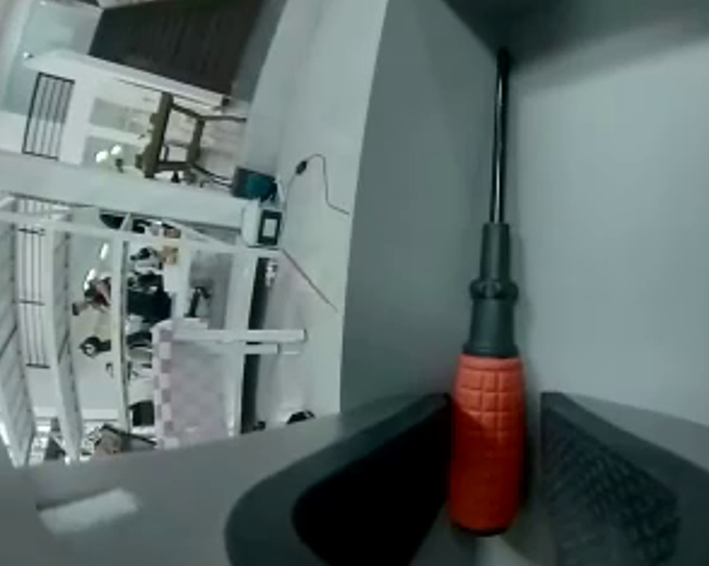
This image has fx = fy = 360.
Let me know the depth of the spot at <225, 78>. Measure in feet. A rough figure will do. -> Somewhere near 15 ft.
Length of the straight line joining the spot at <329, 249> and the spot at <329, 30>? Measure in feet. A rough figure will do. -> The distance is about 5 ft.
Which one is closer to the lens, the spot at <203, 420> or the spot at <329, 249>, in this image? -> The spot at <329, 249>, by the look of it.
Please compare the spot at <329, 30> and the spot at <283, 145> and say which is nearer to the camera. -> That's the spot at <329, 30>.
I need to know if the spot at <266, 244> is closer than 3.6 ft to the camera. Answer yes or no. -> No.
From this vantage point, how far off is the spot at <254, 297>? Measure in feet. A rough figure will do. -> Close to 10 ft.
